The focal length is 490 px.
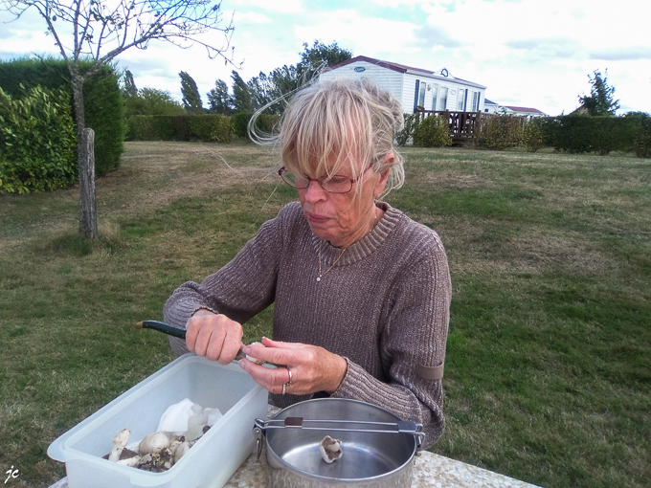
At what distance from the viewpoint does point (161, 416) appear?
1.05 metres

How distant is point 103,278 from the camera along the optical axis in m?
4.76

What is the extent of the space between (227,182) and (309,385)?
7.64 m

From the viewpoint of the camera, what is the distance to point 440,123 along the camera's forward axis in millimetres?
13727

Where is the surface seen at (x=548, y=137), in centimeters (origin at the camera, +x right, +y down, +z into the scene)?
(646, -310, 1425)

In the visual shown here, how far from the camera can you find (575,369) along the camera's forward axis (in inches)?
129

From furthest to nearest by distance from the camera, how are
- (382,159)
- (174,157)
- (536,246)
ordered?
(174,157), (536,246), (382,159)

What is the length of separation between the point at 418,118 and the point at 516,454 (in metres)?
12.5

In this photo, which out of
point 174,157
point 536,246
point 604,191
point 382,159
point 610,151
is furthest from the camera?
point 610,151

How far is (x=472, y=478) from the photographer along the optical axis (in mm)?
1020

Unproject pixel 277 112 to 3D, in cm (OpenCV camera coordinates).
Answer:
(-15, -40, 149)

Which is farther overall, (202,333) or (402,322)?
(402,322)

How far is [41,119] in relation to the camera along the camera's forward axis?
23.9 ft

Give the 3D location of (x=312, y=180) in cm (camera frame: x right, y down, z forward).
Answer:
(-3, -17, 128)

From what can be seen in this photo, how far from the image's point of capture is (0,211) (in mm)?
6902

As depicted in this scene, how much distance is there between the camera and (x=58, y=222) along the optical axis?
6.54 metres

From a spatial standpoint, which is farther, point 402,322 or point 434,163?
point 434,163

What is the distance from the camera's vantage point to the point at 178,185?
8.38m

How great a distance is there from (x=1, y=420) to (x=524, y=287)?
13.3ft

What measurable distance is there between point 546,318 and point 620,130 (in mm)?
11843

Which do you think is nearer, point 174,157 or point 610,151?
point 174,157

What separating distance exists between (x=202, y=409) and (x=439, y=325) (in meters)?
0.62

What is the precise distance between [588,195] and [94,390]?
21.7ft
